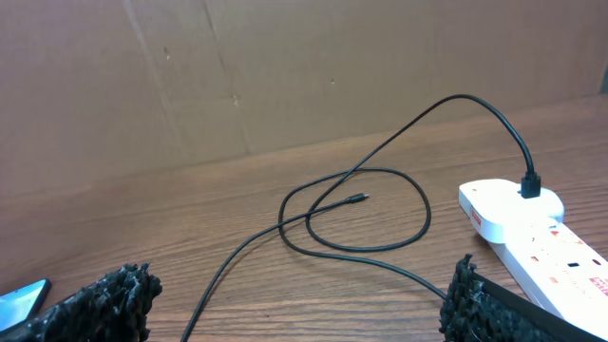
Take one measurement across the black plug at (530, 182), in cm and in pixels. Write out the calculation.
Physical size ≈ 2.2 cm
Opposite edges: (530, 173), (530, 197)
Apparent size = 197 - 173 = 24 px
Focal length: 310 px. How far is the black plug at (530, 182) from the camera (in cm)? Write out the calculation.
Distance from the camera = focal length × physical size / apparent size = 310 × 2.2 / 24 = 28.4 cm
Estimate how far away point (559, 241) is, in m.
0.265
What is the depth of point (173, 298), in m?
0.337
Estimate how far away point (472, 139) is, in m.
0.501
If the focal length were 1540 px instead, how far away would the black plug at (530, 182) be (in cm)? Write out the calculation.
Distance from the camera = focal length × physical size / apparent size = 1540 × 2.2 / 24 = 141.2 cm
